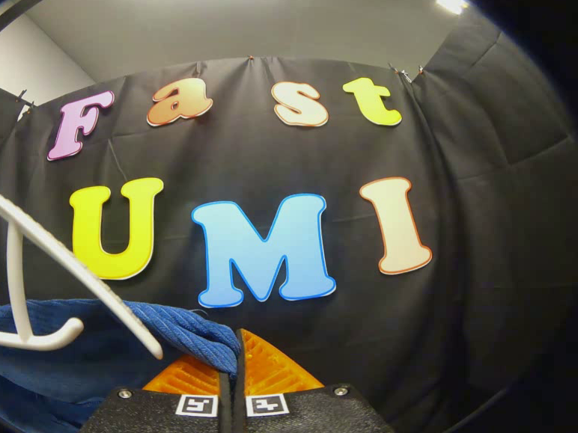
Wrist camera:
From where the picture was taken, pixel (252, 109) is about 68 cm away.
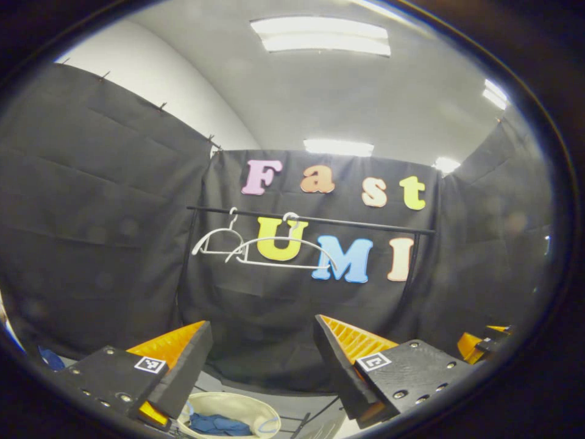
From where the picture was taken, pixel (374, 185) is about 131 cm away.
